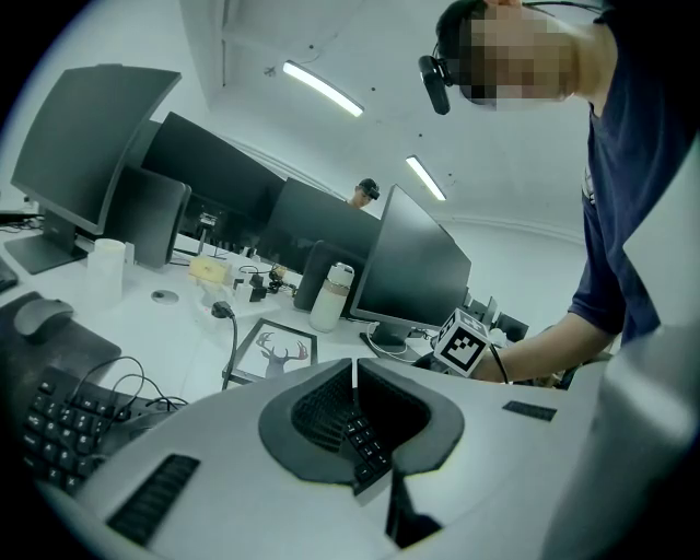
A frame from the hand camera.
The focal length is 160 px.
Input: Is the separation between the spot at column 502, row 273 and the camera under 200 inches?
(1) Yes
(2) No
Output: (1) Yes
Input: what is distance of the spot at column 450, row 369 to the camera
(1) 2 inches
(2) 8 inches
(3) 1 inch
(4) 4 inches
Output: (2) 8 inches
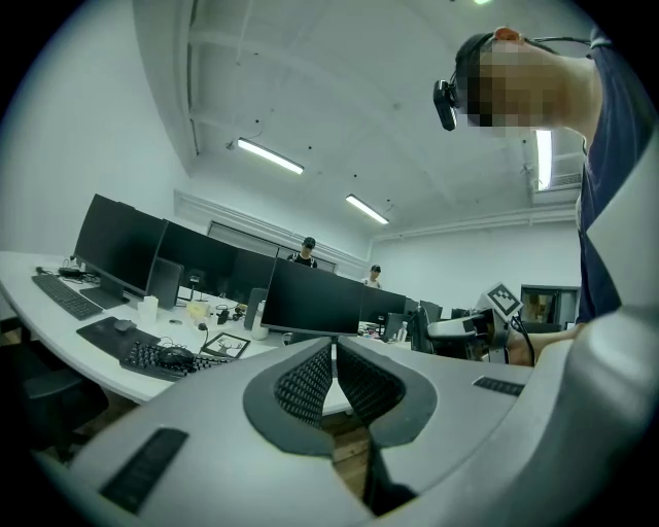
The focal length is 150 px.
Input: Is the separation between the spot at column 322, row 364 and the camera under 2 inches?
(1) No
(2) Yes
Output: (1) No
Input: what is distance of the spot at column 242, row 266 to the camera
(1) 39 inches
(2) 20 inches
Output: (1) 39 inches
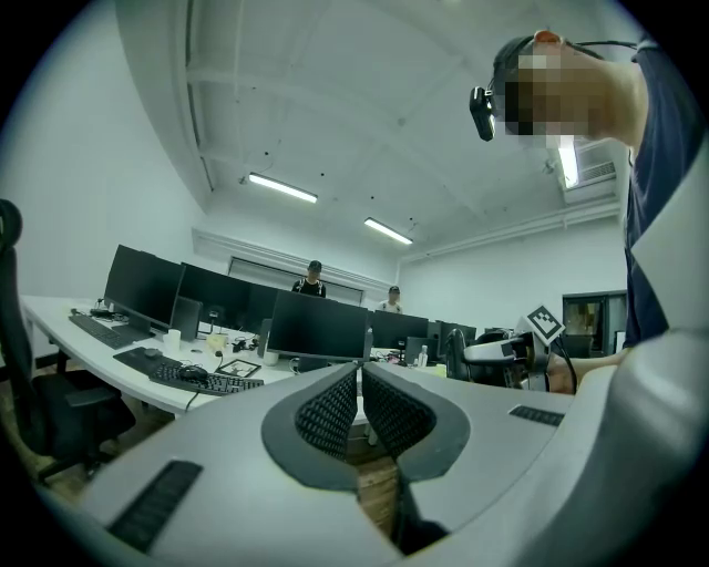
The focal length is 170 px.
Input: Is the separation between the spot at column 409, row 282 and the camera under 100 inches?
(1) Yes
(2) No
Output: (2) No
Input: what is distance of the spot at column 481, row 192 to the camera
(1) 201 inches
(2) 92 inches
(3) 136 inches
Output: (2) 92 inches
